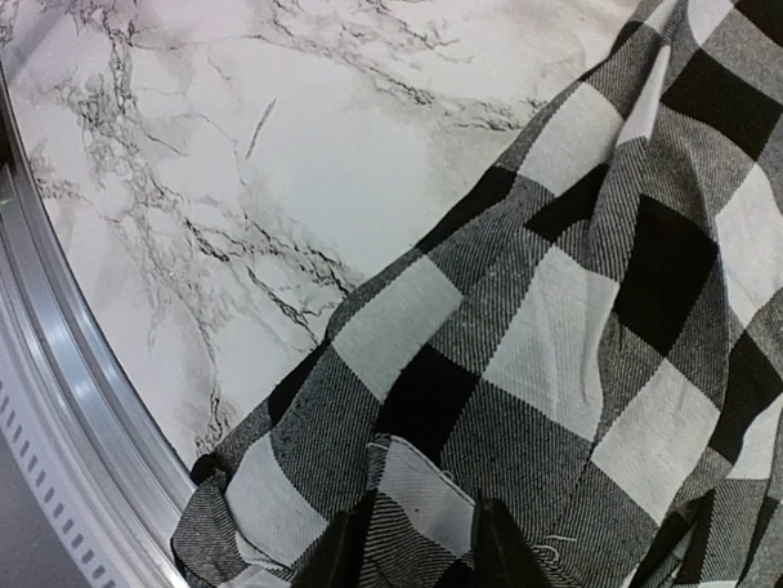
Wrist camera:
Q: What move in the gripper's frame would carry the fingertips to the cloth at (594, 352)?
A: right 53 mm, up 25 mm, forward 36 mm
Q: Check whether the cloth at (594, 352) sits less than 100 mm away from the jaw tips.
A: yes
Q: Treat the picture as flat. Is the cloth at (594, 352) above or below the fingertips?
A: above
